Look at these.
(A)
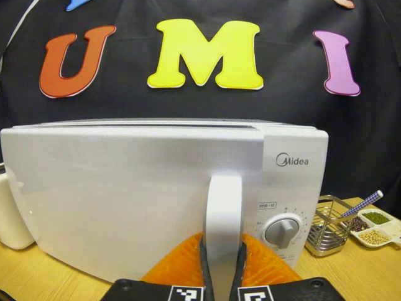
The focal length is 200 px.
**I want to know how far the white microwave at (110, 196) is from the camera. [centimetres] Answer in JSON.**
{"value_cm": 14.7}

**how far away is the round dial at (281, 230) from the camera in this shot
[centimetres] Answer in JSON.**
{"value_cm": 17.0}

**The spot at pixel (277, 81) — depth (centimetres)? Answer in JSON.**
{"value_cm": 53.4}

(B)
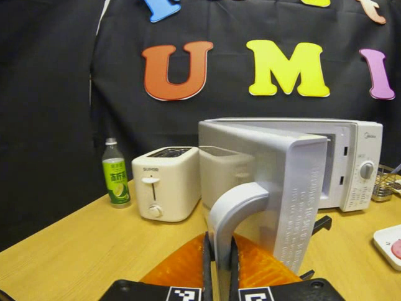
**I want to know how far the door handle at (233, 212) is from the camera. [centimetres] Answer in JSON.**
{"value_cm": 11.1}

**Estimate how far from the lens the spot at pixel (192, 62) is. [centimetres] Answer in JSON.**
{"value_cm": 73.9}

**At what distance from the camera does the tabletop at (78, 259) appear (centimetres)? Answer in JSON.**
{"value_cm": 25.1}

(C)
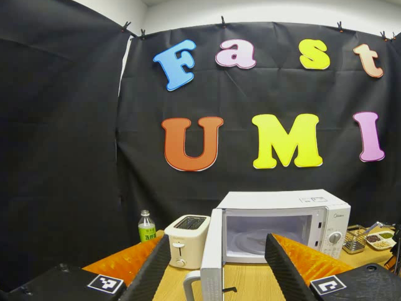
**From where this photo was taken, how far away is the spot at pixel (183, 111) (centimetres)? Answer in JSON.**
{"value_cm": 98.1}

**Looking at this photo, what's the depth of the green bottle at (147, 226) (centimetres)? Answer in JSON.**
{"value_cm": 58.9}

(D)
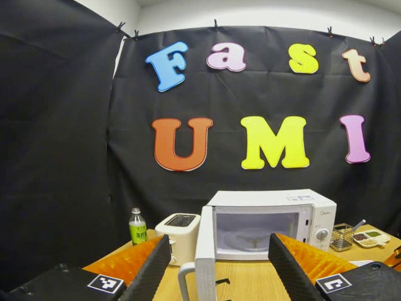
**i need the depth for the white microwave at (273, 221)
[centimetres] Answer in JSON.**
{"value_cm": 63.1}

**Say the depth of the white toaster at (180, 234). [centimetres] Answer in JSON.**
{"value_cm": 52.4}

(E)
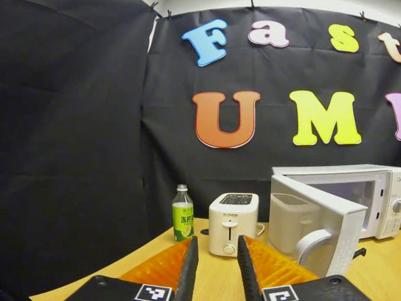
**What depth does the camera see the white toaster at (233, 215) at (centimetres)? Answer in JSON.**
{"value_cm": 42.8}

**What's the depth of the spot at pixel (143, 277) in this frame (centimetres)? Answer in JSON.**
{"value_cm": 8.5}

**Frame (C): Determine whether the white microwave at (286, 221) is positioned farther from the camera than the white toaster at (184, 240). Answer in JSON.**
{"value": true}

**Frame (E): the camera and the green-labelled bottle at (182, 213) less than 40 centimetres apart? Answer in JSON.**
{"value": false}

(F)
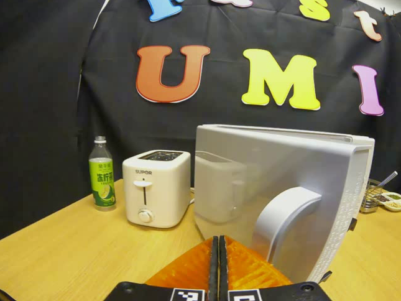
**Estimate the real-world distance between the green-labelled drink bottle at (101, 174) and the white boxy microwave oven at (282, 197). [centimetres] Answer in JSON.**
{"value_cm": 41.8}

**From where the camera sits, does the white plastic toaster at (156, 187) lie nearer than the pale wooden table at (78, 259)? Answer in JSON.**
{"value": false}

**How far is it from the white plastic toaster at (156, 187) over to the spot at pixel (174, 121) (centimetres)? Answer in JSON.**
{"value_cm": 43.5}

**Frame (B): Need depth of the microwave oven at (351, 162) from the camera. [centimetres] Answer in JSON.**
{"value_cm": 32.7}

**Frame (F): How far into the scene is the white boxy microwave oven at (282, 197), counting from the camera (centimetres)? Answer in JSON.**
{"value_cm": 12.2}

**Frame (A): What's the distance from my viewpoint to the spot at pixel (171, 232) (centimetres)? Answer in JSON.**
{"value_cm": 14.7}

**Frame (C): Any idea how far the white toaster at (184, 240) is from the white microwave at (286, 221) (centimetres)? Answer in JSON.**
{"value_cm": 34.9}

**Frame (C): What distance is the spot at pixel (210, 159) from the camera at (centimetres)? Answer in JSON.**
{"value_cm": 92.6}

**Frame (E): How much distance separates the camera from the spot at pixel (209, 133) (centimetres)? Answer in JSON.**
{"value_cm": 86.8}

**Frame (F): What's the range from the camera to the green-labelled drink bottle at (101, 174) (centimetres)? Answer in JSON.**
{"value_cm": 42.2}

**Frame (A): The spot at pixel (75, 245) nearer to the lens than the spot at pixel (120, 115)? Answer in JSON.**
{"value": true}

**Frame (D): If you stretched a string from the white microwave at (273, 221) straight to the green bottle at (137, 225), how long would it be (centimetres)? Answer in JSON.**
{"value_cm": 46.8}

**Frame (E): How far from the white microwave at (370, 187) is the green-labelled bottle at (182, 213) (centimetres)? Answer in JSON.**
{"value_cm": 51.8}

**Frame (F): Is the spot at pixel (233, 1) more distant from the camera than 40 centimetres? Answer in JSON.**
{"value": true}

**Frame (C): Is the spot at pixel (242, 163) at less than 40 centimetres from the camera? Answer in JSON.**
{"value": false}

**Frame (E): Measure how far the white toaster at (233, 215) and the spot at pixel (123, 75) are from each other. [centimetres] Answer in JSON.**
{"value_cm": 77.9}

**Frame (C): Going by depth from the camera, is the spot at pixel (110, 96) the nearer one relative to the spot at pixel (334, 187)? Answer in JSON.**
{"value": false}

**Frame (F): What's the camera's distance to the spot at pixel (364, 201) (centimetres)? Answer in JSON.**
{"value_cm": 40.9}

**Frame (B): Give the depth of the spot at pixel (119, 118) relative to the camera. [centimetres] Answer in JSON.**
{"value_cm": 78.0}

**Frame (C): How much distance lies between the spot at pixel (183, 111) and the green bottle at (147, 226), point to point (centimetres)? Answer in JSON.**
{"value_cm": 64.2}

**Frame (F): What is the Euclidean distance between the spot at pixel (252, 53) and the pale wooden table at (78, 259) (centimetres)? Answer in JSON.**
{"value_cm": 92.3}

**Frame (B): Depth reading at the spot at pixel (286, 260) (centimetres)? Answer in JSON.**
{"value_cm": 11.4}

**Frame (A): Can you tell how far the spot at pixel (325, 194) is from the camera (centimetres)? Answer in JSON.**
{"value_cm": 53.9}

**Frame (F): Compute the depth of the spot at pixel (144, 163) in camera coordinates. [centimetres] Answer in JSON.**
{"value_cm": 38.3}

